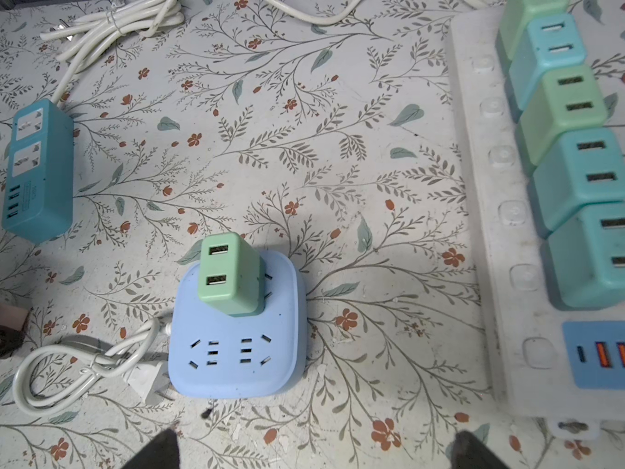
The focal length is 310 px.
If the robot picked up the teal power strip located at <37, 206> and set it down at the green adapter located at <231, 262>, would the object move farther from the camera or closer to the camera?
closer

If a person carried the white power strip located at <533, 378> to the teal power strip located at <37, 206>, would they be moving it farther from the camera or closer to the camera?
farther

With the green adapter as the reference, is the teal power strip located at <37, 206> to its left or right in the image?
left

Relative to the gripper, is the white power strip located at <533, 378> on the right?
yes

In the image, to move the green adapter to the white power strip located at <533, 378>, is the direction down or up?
down

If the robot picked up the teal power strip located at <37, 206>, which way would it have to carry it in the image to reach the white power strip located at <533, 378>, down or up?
down

